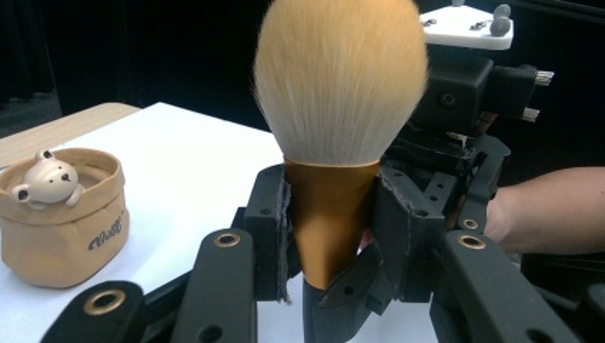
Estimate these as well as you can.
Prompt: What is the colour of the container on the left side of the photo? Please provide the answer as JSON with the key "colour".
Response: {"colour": "tan"}

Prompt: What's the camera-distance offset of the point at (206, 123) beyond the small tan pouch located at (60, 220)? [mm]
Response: approx. 310mm

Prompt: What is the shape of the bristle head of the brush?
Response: The bristle head is rounded and dome-like at its sides, narrowing towards the handle.

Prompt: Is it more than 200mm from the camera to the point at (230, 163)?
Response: yes

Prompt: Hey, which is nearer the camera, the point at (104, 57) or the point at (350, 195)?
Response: the point at (350, 195)

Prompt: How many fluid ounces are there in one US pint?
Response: 16 US fluid ounces

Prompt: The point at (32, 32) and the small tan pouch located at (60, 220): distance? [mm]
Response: approx. 2011mm

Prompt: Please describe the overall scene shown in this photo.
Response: A dark mechanical gripper holds a large, soft-bristled brush upright above a white surface. To the left stands a small container decorated with a bear figure, and a person's arm is visible on the right beside further dark equipment. The background is mostly black.

